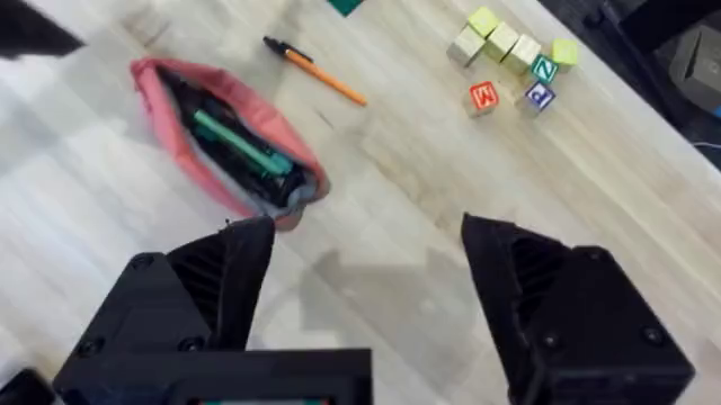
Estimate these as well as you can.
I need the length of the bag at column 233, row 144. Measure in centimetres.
21.2 centimetres
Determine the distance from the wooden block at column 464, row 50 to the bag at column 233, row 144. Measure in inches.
11.5 inches
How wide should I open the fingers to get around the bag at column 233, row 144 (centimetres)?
10.5 centimetres
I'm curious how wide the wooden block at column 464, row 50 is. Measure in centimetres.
3.3 centimetres
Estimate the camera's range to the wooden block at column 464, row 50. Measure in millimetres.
497 millimetres
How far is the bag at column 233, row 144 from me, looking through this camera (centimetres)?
45.0 centimetres
